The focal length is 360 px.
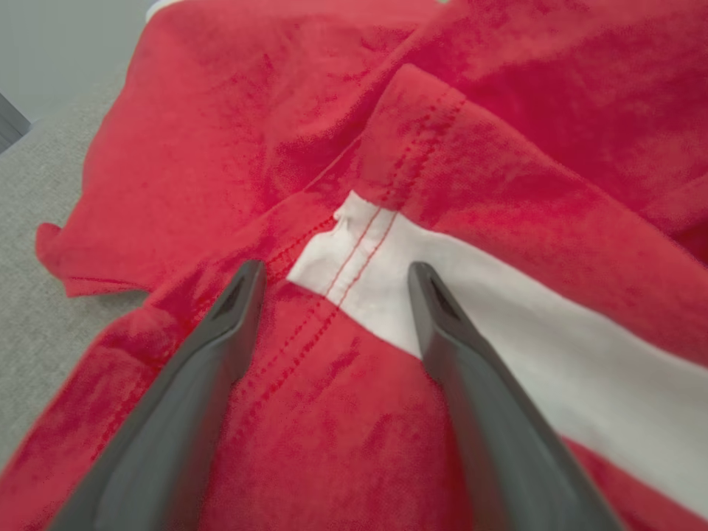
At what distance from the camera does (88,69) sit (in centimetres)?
42.1

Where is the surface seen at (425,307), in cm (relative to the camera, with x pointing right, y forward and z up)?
(1.7, 8.8, -1.0)

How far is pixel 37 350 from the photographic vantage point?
11.9 cm

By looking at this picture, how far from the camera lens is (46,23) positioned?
1.191 feet

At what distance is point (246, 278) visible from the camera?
92 millimetres

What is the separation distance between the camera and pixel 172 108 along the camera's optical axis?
134mm

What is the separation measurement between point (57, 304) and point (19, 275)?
32 millimetres

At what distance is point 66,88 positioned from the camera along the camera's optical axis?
0.412 meters

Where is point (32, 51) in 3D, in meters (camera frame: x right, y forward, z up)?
(-0.371, 0.365, 0.248)

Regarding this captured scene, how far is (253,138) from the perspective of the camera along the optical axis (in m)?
0.130

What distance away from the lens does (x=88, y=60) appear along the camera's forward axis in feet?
1.362

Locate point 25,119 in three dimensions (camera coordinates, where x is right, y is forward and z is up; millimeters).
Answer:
(-401, 391, 179)

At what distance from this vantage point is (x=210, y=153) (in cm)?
12.7
